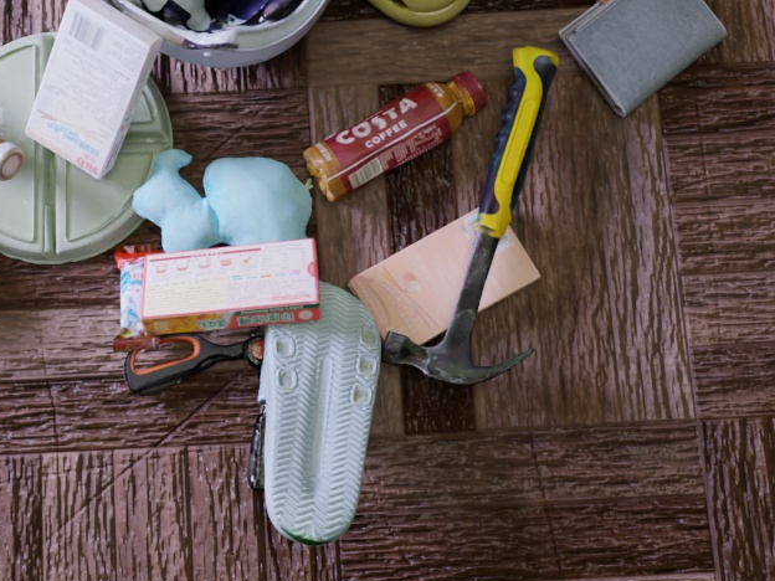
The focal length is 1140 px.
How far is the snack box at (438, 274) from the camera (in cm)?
105.3
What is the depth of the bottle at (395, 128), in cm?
106.5
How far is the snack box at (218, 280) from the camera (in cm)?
100.4
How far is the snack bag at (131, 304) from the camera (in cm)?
105.0
